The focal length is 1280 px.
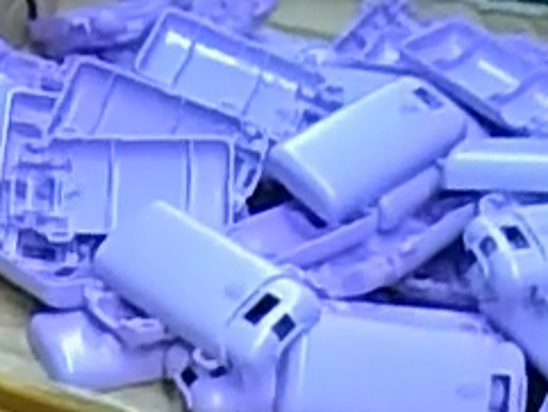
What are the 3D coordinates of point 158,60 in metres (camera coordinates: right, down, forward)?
(-0.055, -0.069, 0.605)

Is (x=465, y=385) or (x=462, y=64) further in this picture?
(x=462, y=64)

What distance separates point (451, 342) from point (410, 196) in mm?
96

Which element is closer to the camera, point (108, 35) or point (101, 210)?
point (101, 210)

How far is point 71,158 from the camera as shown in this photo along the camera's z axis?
1.845ft

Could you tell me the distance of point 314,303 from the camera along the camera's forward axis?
1.607 feet

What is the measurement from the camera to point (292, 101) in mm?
609

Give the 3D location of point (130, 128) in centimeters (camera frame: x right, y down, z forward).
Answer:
(-6.3, -3.4, 56.4)

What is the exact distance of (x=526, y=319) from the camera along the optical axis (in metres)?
0.499

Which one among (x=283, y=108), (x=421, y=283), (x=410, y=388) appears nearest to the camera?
(x=410, y=388)

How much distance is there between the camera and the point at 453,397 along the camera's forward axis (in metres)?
0.494

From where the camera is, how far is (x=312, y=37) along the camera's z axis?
0.772 metres

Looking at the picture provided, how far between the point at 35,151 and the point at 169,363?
0.126 metres

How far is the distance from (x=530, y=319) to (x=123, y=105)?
200 mm

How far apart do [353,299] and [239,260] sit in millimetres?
51

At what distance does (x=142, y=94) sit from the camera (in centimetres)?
58.0

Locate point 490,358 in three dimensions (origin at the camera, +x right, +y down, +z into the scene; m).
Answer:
(0.081, 0.058, 0.499)

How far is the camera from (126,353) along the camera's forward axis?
51.1 centimetres

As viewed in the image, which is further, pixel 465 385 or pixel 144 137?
pixel 144 137

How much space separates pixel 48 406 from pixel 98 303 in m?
0.075

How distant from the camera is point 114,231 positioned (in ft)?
1.742

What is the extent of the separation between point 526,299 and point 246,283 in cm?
10.5

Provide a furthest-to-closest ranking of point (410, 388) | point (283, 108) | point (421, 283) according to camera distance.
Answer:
point (283, 108) → point (421, 283) → point (410, 388)
